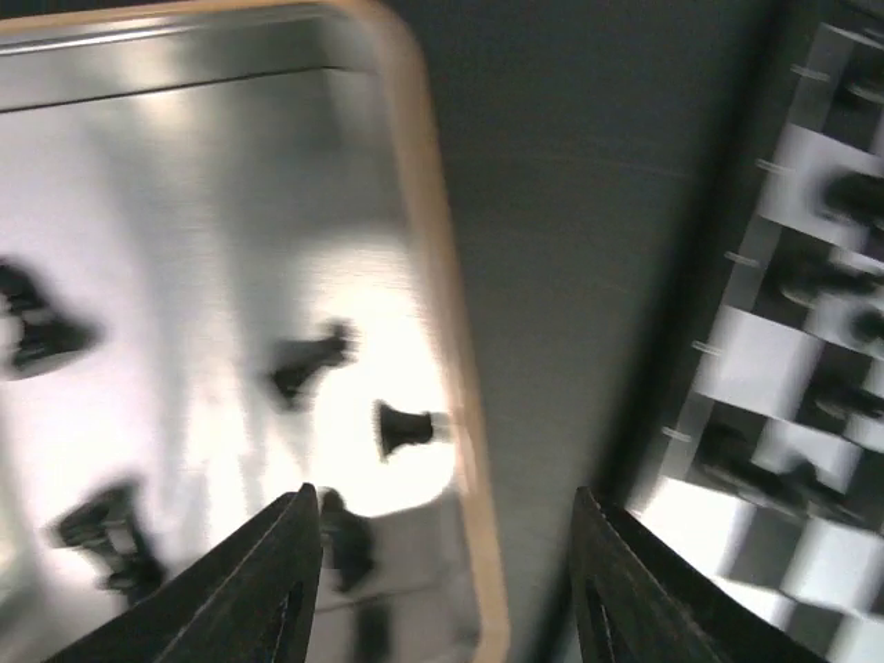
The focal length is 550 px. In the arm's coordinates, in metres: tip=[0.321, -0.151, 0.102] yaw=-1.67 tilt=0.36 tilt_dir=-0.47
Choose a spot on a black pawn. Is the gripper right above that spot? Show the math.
Black pawn: pixel (404, 428)
Going straight down, the gripper lands at: (412, 399)
Error right in the picture ≈ -0.003 m
Error up in the picture ≈ -0.010 m
Picture right, in the arm's axes = (cos(yaw), sin(yaw)) = (cos(-1.67), sin(-1.67)) = (-0.099, -0.995)
Picture up, in the arm's axes = (-sin(yaw), cos(yaw)) = (0.995, -0.099)
Move = error right × picture right + error up × picture up = -0.003 × (-0.099, -0.995) + (-0.010) × (0.995, -0.099) = (-0.010, 0.004) m
Goal = tip + move = (0.321, -0.151) + (-0.010, 0.004) = (0.311, -0.147) m
Distance to move = √((-0.010)² + 0.004²) = 0.011 m
Lined up (within 0.02 m)? 0.011 < 0.02, so yes
